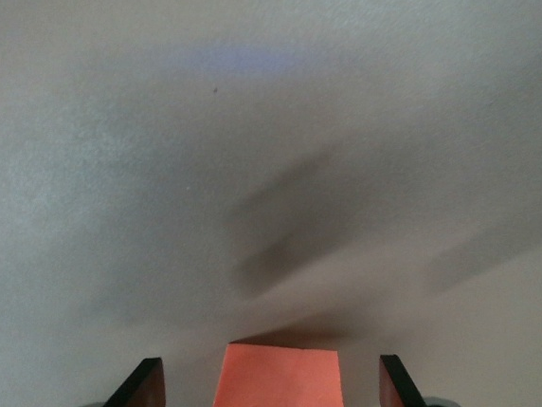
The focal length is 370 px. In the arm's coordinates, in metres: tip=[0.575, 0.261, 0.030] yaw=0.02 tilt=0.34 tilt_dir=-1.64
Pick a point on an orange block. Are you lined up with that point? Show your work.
Orange block: pixel (279, 400)
Spot straight below the gripper: (278, 310)
Gap right in the image ≈ 0.002 m
Gap up in the image ≈ -0.026 m
Image right, in the arm's axes = (cos(yaw), sin(yaw)) = (cos(0.02), sin(0.02)) = (1.000, 0.020)
Image up, in the arm's axes = (-sin(yaw), cos(yaw)) = (-0.020, 1.000)
Move = gap right × image right + gap up × image up = 0.002 × (1.000, 0.020) + (-0.026) × (-0.020, 1.000) = (0.003, -0.026) m
Goal = tip + move = (0.575, 0.261) + (0.003, -0.026) = (0.578, 0.235) m
Length of the move = √(0.003² + (-0.026)²) = 0.026 m
Lined up (within 0.02 m)? 0.026 ≥ 0.02, so no
